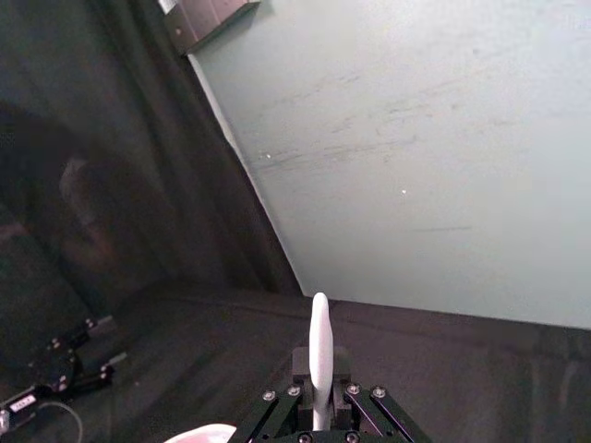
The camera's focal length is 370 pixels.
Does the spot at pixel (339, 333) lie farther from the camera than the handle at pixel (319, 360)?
Yes
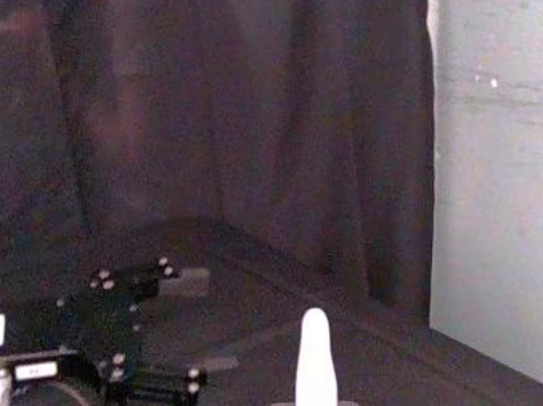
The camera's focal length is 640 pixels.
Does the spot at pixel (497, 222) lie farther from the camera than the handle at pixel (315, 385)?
Yes
